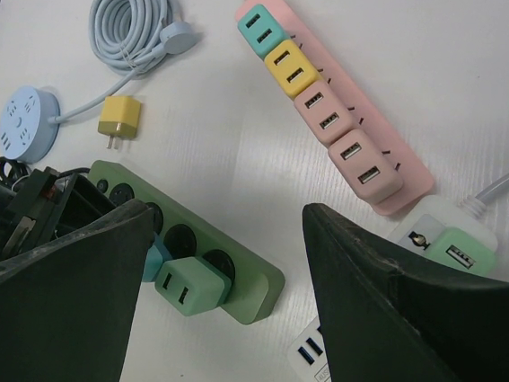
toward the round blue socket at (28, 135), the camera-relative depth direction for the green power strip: farther
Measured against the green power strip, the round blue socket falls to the left in the image.
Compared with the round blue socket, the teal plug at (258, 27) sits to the right in the photo.
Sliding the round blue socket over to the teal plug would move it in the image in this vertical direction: up.
